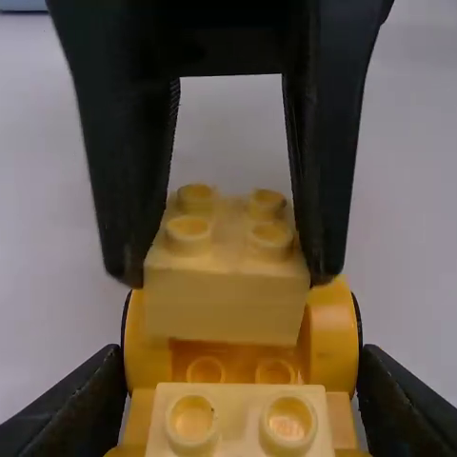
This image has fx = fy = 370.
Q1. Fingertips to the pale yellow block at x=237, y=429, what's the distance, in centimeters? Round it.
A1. 3 centimeters.

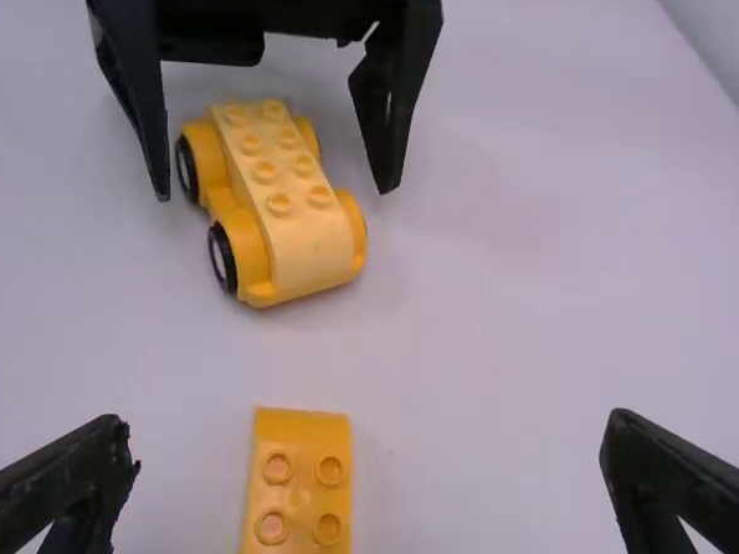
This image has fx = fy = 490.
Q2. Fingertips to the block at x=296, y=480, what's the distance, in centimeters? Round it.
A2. 6 centimeters.

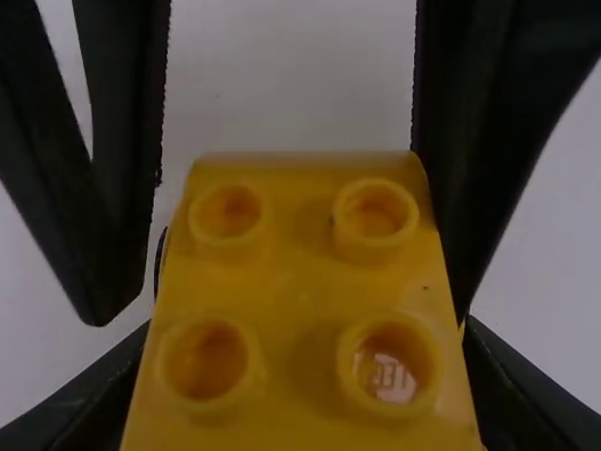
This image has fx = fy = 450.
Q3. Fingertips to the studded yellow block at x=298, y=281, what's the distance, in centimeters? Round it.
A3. 4 centimeters.

